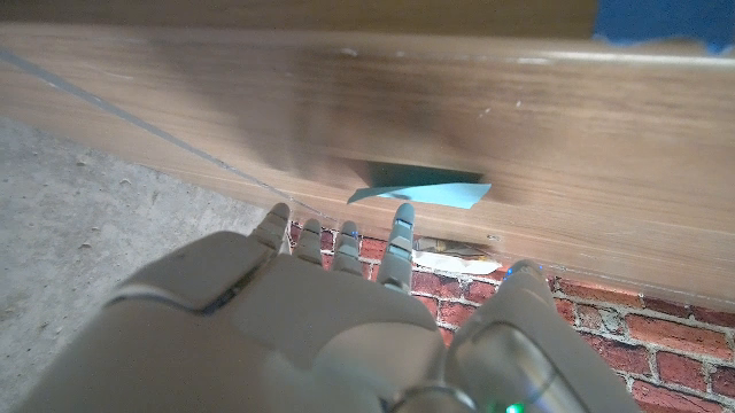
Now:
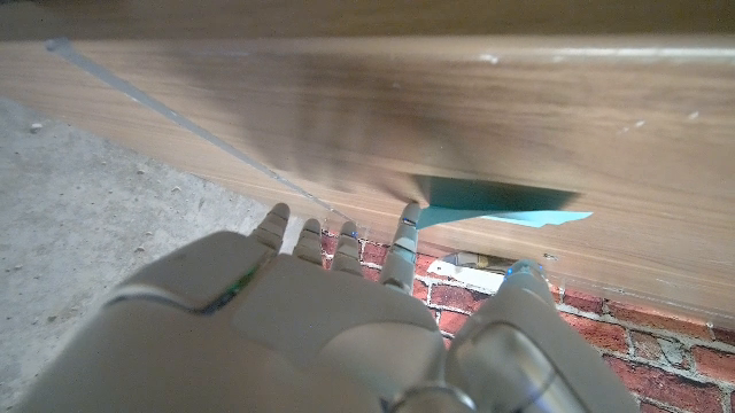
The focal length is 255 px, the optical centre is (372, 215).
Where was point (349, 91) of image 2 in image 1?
[253, 79]
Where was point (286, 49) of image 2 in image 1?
[181, 38]
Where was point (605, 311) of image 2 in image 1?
[557, 288]
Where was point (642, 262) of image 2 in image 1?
[561, 237]
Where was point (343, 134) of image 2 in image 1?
[267, 121]
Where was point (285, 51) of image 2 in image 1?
[180, 39]
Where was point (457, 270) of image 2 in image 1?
[418, 254]
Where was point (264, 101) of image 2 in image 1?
[181, 88]
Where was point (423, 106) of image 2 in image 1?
[320, 93]
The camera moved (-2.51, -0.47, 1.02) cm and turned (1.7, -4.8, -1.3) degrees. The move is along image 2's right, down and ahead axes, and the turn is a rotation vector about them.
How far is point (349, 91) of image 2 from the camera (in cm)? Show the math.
Same point in image 1: (253, 79)
Lens distortion: small, but non-square pixels can throw off triangulation
Depth ≈ 8.2 cm
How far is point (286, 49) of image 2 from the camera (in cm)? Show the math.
Same point in image 1: (181, 38)
Lens distortion: small, but non-square pixels can throw off triangulation
Depth ≈ 7.2 cm
